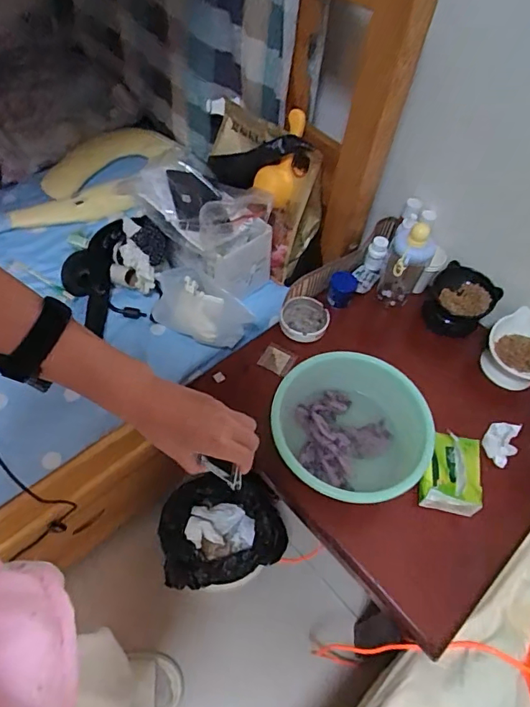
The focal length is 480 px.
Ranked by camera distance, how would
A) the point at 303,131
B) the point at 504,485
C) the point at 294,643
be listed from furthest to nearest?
the point at 294,643 > the point at 303,131 > the point at 504,485

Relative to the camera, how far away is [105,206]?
3.624 feet

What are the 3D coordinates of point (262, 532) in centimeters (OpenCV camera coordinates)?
(-0.6, 35.9, 96.1)

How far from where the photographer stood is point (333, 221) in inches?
38.96

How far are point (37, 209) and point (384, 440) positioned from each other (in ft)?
3.173

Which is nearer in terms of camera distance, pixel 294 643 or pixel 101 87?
pixel 294 643

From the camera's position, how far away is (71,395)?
2.917ft

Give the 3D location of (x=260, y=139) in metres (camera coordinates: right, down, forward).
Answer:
(-0.009, -0.424, 0.949)

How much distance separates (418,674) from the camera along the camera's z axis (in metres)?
0.720

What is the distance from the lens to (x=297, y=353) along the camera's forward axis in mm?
943

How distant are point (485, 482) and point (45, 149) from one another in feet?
4.171

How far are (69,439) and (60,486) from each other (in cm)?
8.8

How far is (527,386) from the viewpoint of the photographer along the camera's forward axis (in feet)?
2.990

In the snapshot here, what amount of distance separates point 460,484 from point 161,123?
3.719ft

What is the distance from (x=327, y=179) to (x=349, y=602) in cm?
92.4

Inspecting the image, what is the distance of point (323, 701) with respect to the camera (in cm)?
102.0

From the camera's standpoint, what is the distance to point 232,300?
0.942 metres

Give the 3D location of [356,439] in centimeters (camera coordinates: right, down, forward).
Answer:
(15.5, 14.5, 81.0)

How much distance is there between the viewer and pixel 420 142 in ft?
2.969

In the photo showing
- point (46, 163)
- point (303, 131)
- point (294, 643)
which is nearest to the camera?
point (303, 131)

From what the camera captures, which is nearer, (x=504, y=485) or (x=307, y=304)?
(x=504, y=485)

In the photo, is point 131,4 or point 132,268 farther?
point 131,4

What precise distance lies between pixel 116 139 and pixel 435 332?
35.76 inches
